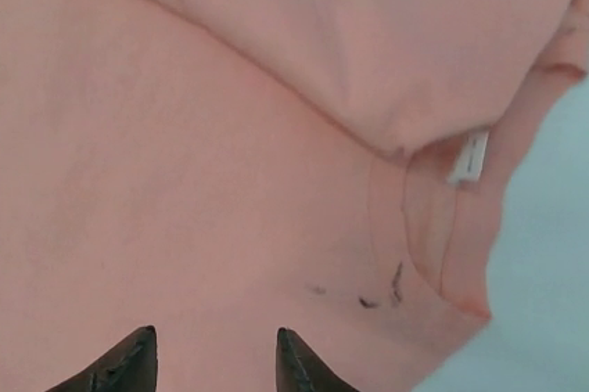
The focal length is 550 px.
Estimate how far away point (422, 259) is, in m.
0.315
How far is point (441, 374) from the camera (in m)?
0.330
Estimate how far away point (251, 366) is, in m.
0.314
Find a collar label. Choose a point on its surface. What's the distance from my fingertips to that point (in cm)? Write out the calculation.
Where the fingertips would meet: at (214, 340), depth: about 14.9 cm
Collar label: at (466, 158), depth: about 28.9 cm
Forward = object depth - fingertip depth = 28.9 - 14.9 = 14.0 cm
Right of the fingertips: about 12.9 cm
Down from the fingertips: about -8.0 cm
Distance = sqrt(forward^2 + right^2 + down^2) = sqrt(14.0^2 + 12.9^2 + (-8.0)^2) = 20.6 cm
